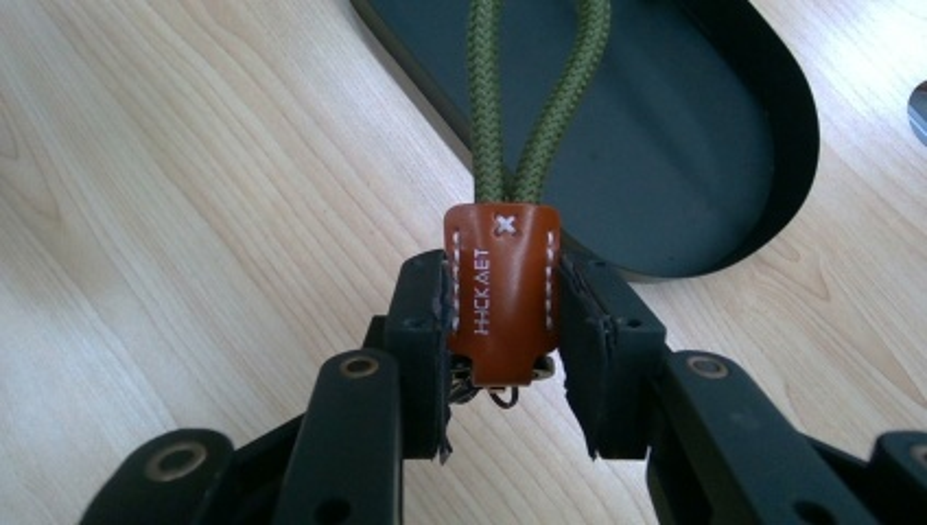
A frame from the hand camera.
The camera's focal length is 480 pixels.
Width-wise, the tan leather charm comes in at 20mm.
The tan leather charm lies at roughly 84mm from the camera.
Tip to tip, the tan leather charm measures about 32mm.
